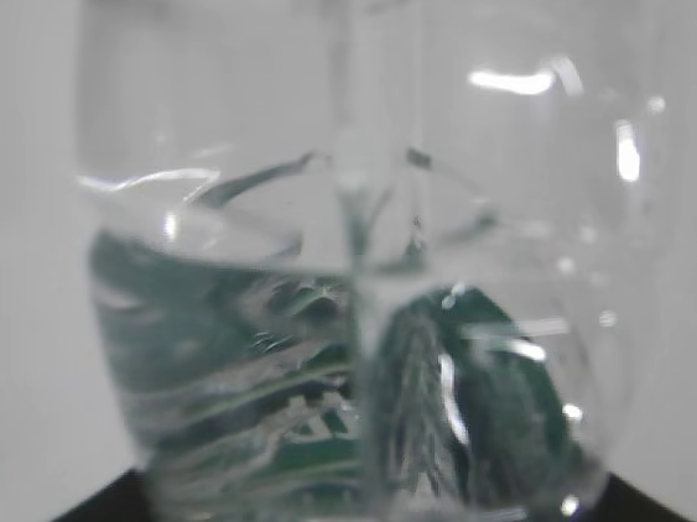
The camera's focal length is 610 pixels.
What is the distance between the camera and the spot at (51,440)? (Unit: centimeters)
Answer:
29.2 centimeters, roughly.
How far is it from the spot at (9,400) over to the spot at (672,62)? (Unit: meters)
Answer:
The distance is about 0.356 meters.
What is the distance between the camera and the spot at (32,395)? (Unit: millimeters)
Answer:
Roughly 280 millimeters.
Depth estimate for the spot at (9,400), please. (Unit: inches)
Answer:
About 10.5 inches from the camera.
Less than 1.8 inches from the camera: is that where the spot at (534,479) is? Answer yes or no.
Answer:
No.
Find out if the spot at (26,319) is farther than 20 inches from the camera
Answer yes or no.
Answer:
No.
